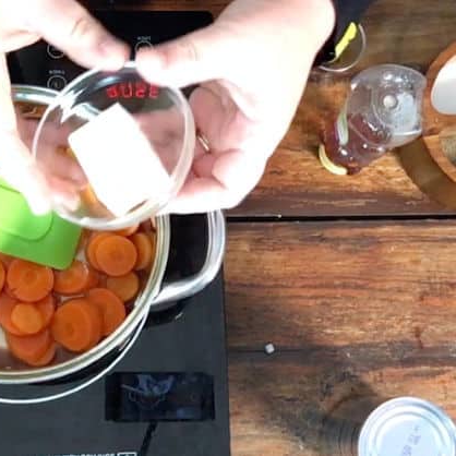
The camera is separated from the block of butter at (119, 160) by 70.6 cm.
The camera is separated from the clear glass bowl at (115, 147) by 70.8 cm.
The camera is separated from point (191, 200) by 71.6 cm.
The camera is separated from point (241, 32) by 65.2 cm.
